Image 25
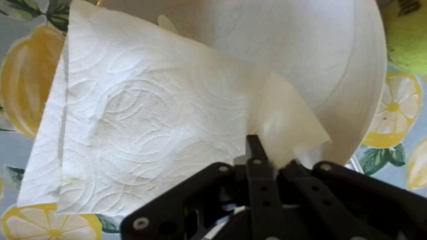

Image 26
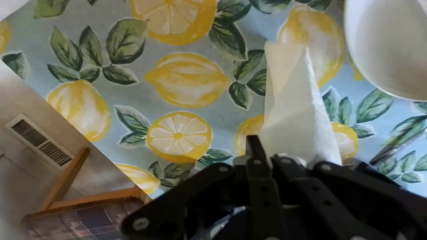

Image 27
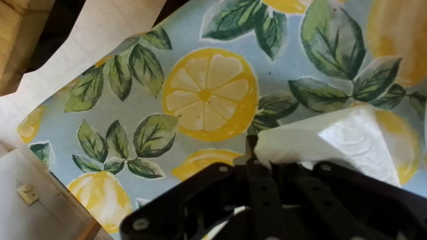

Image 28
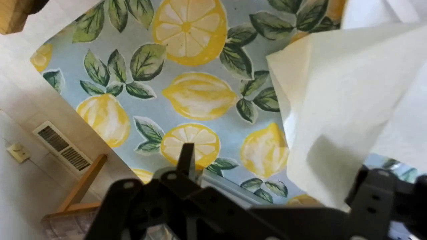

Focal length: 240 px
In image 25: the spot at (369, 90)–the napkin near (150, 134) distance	15.6 cm.
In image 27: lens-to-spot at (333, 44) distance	17.0 cm.
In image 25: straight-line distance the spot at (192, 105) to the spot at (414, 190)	28.3 cm.
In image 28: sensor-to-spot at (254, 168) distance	34.6 cm.
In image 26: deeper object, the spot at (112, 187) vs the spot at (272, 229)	The spot at (112, 187).
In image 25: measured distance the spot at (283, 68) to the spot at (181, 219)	14.3 cm.
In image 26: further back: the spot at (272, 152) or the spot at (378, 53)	The spot at (378, 53).
